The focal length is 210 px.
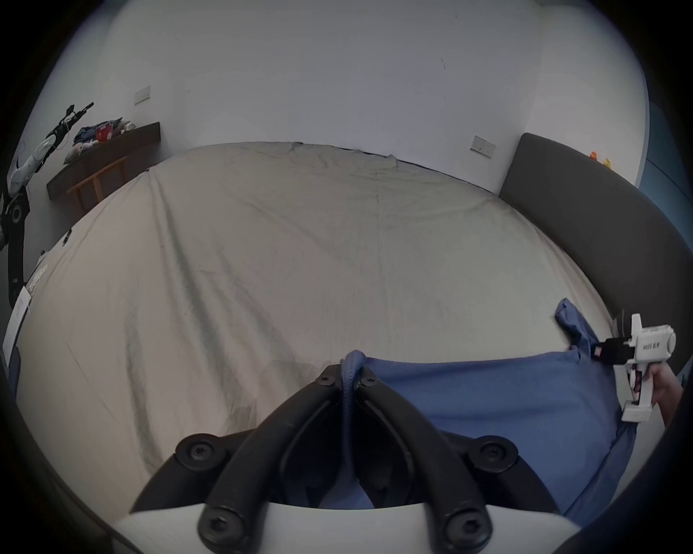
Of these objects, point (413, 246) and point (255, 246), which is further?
point (413, 246)

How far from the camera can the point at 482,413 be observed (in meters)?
0.141

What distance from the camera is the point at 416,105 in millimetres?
759

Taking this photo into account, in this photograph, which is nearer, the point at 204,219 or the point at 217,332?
the point at 217,332

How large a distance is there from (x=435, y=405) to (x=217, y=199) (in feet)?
1.575

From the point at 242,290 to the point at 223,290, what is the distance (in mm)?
23

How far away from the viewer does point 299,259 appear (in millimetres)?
258

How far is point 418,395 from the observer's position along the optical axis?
150 millimetres

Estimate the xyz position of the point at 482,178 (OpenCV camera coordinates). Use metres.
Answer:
(0.849, -0.625, 1.009)

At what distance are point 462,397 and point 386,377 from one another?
8.0cm

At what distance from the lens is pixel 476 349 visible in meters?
0.197

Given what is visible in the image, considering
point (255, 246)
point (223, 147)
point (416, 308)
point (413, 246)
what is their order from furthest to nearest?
point (223, 147) → point (413, 246) → point (255, 246) → point (416, 308)

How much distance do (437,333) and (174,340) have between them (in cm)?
27.1

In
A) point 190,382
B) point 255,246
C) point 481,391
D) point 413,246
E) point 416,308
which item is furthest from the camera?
point 413,246

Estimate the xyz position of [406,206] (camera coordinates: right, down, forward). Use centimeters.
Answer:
(14.0, -16.8, 45.2)

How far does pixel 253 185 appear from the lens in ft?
1.359

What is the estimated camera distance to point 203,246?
24.5 cm

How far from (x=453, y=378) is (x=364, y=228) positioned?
0.860ft

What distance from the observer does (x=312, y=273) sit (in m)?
0.242

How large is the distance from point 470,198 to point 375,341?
0.792 m

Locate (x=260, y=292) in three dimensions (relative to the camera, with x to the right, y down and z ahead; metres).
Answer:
(-0.092, 0.016, 0.209)

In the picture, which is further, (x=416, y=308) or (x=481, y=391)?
(x=416, y=308)

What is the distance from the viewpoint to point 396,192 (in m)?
0.516
